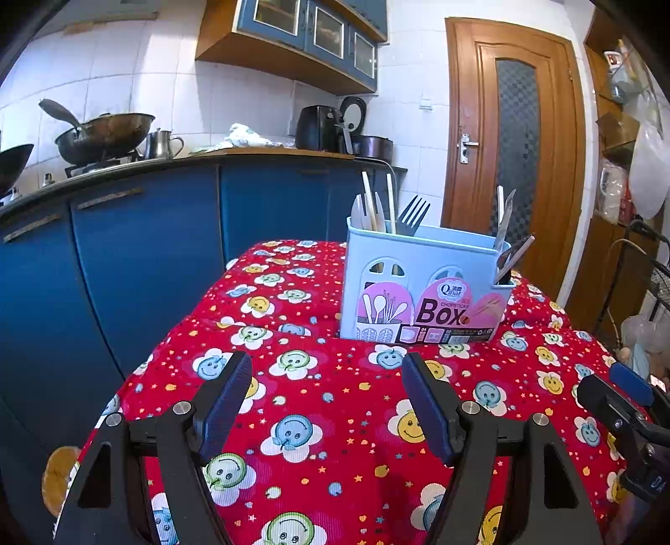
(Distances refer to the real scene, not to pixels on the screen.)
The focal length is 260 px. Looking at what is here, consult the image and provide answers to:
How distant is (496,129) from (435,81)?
1.573ft

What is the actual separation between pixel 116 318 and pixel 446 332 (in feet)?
2.080

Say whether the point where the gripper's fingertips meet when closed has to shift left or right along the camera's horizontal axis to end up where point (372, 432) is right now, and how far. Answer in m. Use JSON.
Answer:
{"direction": "right", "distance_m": 0.030}

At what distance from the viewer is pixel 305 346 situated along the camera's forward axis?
0.242 metres

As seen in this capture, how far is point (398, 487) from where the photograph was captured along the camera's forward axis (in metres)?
0.117

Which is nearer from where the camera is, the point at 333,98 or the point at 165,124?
the point at 165,124

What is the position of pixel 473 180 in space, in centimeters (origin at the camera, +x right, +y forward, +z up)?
(82.0, 121.2, 60.4)

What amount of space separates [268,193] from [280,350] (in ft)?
1.972

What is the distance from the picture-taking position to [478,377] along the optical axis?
19.4 cm

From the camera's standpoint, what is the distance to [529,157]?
0.968 metres

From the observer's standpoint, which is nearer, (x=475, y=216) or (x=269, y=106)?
(x=269, y=106)

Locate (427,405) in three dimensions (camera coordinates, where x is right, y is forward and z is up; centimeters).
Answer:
(3.5, 8.2, -4.2)

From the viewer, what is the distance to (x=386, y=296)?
0.228m

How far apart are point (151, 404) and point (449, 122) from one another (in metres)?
1.701

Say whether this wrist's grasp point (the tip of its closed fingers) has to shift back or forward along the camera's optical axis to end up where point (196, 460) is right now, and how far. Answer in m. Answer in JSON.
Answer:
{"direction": "back", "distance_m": 0.077}

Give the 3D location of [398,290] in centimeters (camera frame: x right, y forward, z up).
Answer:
(6.1, 22.4, -0.3)

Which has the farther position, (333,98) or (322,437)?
(333,98)

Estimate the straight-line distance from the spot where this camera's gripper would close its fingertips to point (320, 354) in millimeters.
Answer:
105

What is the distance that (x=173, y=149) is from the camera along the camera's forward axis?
0.756 m

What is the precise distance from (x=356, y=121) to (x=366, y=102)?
0.627ft

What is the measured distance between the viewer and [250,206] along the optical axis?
0.679m

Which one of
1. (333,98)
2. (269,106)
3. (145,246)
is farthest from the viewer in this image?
(333,98)

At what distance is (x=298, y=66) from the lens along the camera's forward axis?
939 millimetres

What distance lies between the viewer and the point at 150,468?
105 millimetres

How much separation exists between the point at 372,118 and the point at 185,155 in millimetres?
1196

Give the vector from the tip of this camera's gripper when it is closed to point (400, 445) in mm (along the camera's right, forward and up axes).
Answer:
(49, 16, -72)

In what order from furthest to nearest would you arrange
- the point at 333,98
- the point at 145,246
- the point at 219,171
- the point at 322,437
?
the point at 333,98, the point at 219,171, the point at 145,246, the point at 322,437
